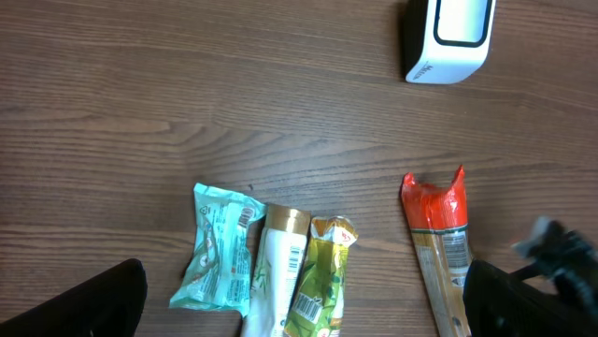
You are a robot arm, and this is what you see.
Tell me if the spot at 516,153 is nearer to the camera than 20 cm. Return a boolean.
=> False
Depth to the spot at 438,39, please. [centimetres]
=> 35.0 cm.
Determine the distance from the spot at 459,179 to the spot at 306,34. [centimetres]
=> Just about 25.5 cm.
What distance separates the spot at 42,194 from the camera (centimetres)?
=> Estimated at 31.2 cm.
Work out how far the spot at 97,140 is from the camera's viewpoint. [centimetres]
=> Around 32.7 cm.
